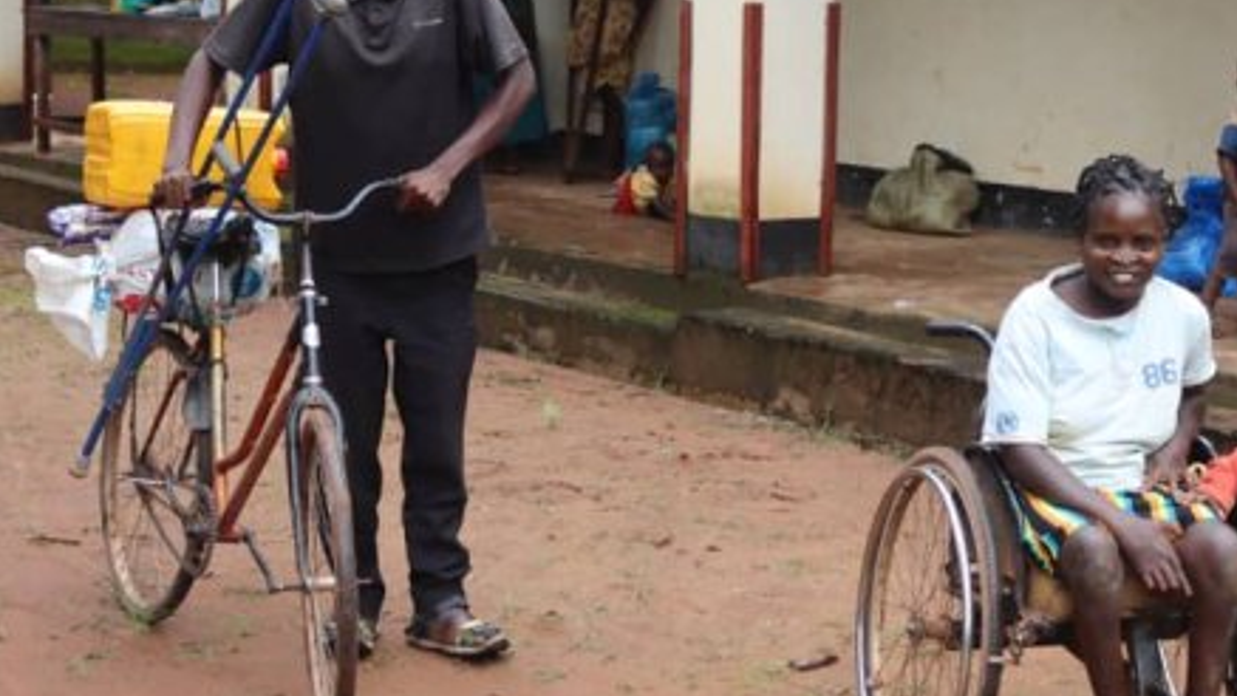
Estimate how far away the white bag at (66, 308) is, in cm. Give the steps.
Opposite edges: (63, 252), (90, 361)
True size ≈ 26.7 cm
Size in pixels = √((90 - 63)² + (361 - 252)²) = 112 px
Focal length ≈ 2330 px
Distance = focal length × true size / size in pixels = 2330 × 26.7 / 112 = 555.5 cm
